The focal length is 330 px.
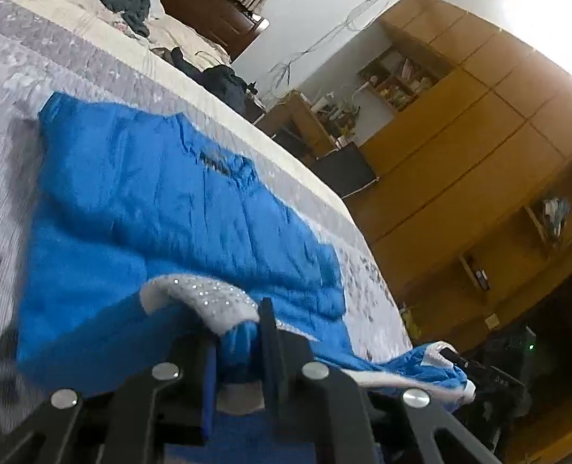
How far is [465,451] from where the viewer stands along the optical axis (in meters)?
0.054

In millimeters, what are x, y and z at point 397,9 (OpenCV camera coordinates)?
(1064, -1934, 2305)

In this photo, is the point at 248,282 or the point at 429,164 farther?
the point at 429,164

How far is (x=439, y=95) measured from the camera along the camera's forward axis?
1836 mm

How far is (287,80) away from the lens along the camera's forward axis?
2685 millimetres

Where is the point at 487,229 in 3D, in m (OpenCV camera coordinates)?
(1.008, -0.012, 1.421)

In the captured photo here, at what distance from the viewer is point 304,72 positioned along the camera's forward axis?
8.794ft

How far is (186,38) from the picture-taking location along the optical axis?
180.6 centimetres

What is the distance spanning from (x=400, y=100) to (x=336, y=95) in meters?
0.599

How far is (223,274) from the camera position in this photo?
0.291m

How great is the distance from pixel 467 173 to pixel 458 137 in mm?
248

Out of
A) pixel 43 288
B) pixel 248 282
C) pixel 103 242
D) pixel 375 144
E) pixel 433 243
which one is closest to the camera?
pixel 43 288

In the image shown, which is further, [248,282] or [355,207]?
[355,207]

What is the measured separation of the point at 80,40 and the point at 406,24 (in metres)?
2.677

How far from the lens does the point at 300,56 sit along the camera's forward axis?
2.563 m

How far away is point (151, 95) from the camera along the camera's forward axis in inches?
17.23

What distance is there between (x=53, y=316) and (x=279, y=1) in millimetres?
2719
